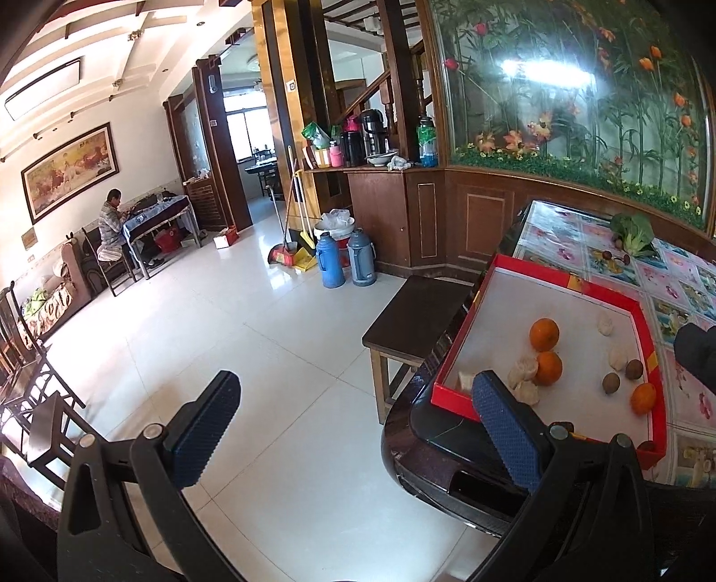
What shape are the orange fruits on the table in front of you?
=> The orange fruits are round.
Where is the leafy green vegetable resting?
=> On the patterned tablecloth
What's the camera depth reading for the surface at [127, 201]?
=> 310 cm
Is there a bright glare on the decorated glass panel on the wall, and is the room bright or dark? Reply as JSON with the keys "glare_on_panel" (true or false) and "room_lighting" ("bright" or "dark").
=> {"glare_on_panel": true, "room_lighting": "bright"}
